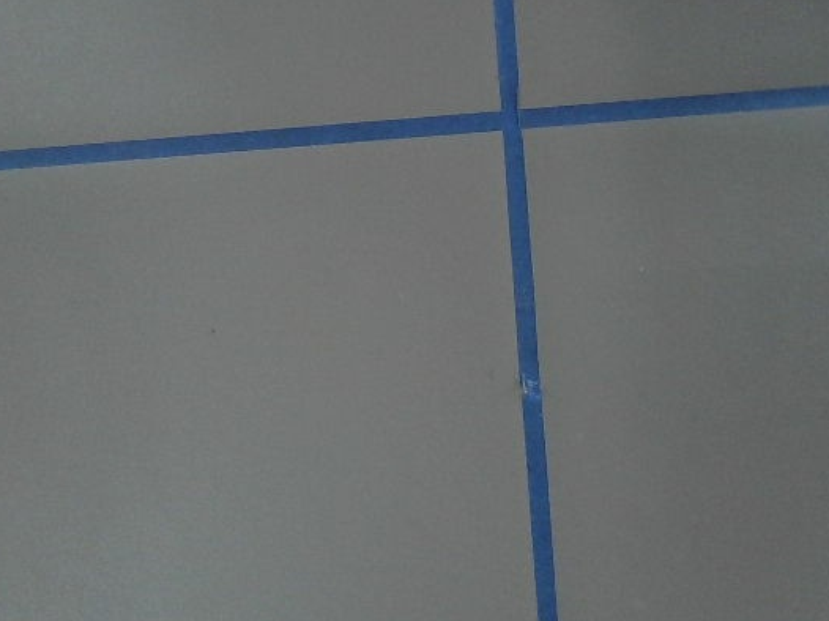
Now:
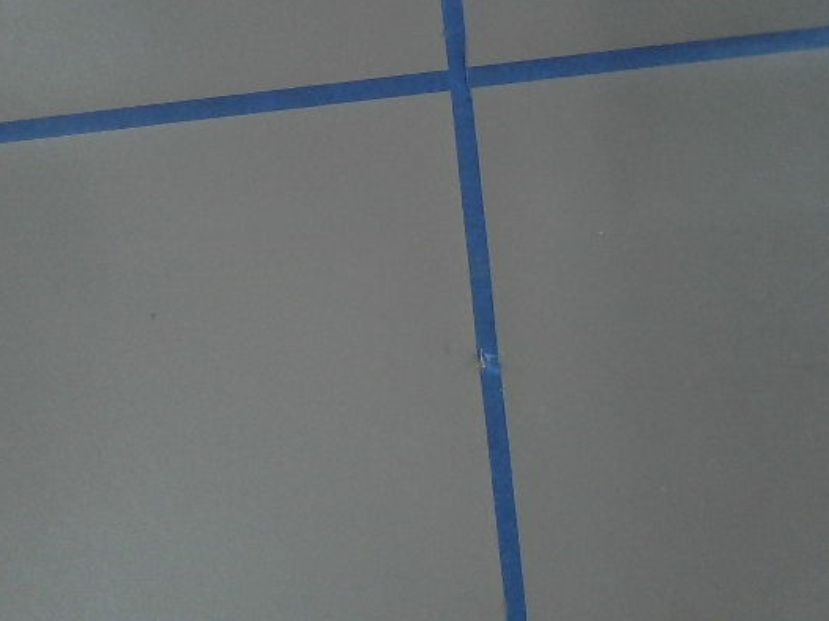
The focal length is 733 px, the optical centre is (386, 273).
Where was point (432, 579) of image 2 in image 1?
[468, 594]
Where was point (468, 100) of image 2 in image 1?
[519, 139]
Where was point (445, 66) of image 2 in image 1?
[498, 108]
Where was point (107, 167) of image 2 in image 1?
[177, 190]
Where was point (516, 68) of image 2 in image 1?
[565, 112]
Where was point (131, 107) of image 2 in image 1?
[202, 135]
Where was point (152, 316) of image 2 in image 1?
[211, 331]
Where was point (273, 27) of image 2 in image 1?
[338, 65]
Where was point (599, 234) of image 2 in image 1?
[639, 270]
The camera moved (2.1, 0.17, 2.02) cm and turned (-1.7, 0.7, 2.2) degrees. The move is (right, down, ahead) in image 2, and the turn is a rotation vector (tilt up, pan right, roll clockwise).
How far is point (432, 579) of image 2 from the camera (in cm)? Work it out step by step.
In image 1: (468, 594)
Lens distortion: small
Without the rotation = (468, 594) rotated by (1.7, -0.7, -2.2) degrees = (470, 565)
Parallax in x = 470 − 432 = 38 px
Pixels from centre = 470 − 386 = 84 px
Depth = (focal length × move right − pixels from centre × move ahead) / parallax = (733 × 2.1 − 84 × 2.02) / 38 = (1539.3 − 169.68) / 38 = 1369.62 / 38 = 36.0 cm
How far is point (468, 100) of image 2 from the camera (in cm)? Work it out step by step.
In image 1: (519, 139)
Lens distortion: small
Without the rotation = (519, 139) rotated by (1.7, -0.7, -2.2) degrees = (505, 112)
Parallax in x = 505 − 468 = 37 px
Pixels from centre = 505 − 386 = 119 px
Depth = (focal length × move right − pixels from centre × move ahead) / parallax = (733 × 2.1 − 119 × 2.02) / 37 = (1539.3 − 240.38) / 37 = 1298.92 / 37 = 35.1 cm
